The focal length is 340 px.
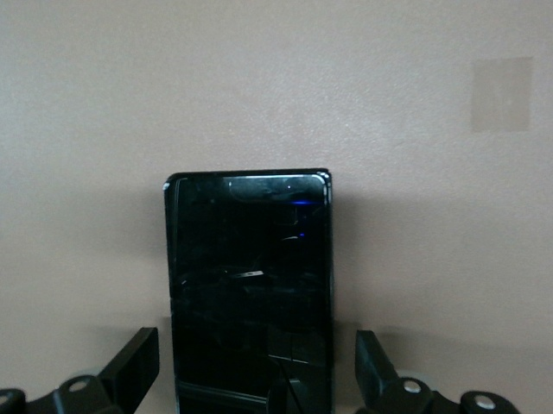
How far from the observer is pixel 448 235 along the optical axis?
0.466 feet

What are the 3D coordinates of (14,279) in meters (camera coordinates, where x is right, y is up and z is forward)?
(-0.126, -0.033, 0.158)

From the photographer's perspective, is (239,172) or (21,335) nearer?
(239,172)

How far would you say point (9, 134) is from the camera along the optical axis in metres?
0.151

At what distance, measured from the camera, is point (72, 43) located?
14.4cm

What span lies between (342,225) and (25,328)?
0.159m

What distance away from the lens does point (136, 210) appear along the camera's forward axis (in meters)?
0.151

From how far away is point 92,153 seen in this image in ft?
0.489

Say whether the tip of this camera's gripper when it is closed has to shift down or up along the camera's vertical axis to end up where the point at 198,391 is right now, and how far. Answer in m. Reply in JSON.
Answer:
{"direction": "down", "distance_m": 0.018}

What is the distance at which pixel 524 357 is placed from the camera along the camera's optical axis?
145 millimetres

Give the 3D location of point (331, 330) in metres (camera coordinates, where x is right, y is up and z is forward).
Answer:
(0.022, -0.051, 0.142)

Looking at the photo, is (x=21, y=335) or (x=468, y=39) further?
(x=21, y=335)

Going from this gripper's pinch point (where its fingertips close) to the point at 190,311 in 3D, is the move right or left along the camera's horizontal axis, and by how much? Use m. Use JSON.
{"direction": "left", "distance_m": 0.028}

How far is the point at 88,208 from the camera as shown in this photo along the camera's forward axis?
0.152 meters

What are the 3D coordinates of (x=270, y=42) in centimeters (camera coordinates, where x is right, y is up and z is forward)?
(-0.3, 7.0, 13.9)

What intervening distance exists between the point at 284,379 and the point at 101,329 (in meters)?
0.090

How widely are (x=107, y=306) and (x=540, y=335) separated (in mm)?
195

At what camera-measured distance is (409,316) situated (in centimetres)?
14.7

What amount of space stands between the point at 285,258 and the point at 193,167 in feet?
0.185

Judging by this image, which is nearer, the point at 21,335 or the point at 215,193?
the point at 215,193

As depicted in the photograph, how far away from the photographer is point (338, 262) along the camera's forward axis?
147mm

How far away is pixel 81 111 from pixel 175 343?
0.111 metres

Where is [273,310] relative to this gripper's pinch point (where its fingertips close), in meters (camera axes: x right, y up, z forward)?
(0.008, 0.020, -0.022)

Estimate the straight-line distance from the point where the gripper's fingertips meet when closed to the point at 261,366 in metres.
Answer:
0.021

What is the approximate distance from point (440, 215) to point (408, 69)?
6.2 centimetres
